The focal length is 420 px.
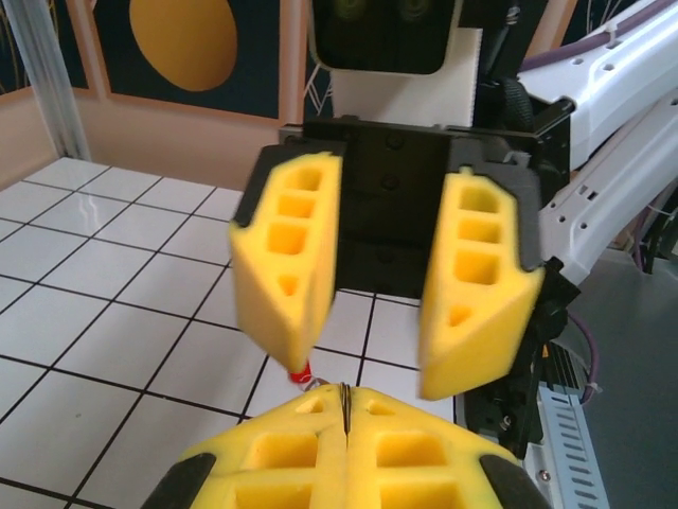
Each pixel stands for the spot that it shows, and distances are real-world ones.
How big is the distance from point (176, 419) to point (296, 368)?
340 mm

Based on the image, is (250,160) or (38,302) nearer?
(38,302)

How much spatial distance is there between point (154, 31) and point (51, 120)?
271 mm

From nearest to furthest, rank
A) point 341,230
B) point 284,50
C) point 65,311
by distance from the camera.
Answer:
point 341,230
point 65,311
point 284,50

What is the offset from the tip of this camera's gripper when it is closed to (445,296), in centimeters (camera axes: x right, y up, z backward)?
(2.3, 2.5, -0.2)

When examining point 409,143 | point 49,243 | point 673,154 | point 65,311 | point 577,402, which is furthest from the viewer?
point 49,243

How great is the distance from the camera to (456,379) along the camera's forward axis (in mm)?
95

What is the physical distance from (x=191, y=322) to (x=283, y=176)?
39.5cm

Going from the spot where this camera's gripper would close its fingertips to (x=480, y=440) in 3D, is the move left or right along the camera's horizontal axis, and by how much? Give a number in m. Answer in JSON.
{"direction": "right", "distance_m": 0.022}

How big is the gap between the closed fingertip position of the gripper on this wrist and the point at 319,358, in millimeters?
367

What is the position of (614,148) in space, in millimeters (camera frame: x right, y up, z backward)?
(231, 90, -345)

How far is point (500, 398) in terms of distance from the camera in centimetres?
41.6

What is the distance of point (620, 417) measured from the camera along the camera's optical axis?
429mm

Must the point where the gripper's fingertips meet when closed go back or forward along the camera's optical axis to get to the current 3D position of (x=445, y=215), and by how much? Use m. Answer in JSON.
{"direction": "forward", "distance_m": 0.018}

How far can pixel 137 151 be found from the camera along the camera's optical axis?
0.786 metres

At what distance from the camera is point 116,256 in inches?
21.75

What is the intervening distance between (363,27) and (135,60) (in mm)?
712

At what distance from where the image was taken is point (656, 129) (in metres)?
0.327

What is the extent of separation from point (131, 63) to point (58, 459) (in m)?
0.615

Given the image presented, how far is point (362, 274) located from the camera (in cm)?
16.9

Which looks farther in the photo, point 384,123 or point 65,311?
point 65,311

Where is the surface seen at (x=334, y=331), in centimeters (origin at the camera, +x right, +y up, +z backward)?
(-0.3, -8.6, -48.5)

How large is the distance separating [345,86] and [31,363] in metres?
0.440

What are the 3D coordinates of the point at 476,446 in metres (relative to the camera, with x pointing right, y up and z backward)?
(0.022, -0.030, -0.066)

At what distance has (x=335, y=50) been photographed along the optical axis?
131 mm

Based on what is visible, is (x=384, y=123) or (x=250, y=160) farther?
(x=250, y=160)

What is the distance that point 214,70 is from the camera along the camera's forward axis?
0.676 meters
